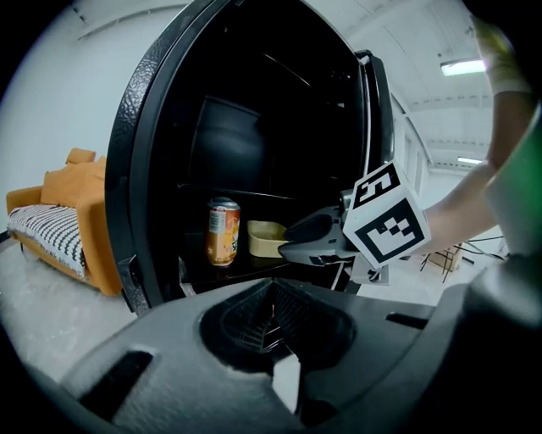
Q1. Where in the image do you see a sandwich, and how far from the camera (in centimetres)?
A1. No sandwich in view, so I can't say.

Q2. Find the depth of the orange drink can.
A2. Maybe 20.5 cm.

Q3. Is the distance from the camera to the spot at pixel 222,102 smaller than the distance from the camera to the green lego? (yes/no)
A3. I can't tell, because I don't see any green lego.

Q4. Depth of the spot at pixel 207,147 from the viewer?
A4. I'd estimate 32.3 cm.

